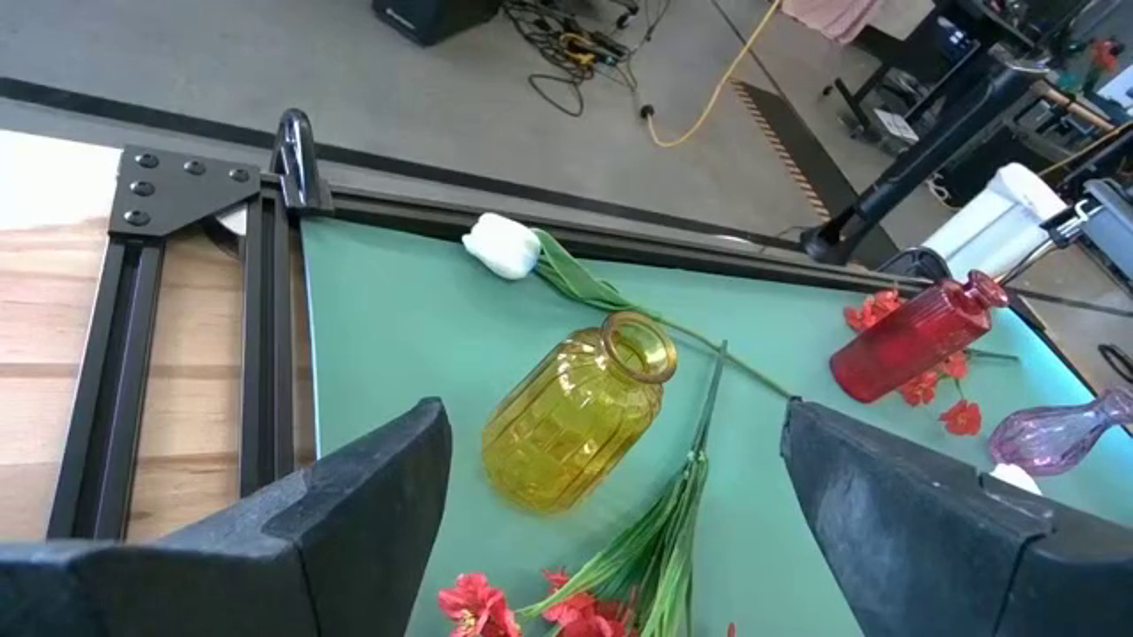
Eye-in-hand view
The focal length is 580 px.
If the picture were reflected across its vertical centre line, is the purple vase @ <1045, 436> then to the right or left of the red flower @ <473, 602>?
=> left
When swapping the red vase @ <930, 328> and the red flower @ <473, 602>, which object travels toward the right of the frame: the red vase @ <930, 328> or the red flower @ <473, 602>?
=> the red flower
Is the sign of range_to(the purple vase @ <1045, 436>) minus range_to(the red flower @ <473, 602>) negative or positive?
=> positive
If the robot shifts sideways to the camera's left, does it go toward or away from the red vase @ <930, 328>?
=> away from
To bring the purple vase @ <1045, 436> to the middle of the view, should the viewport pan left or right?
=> right
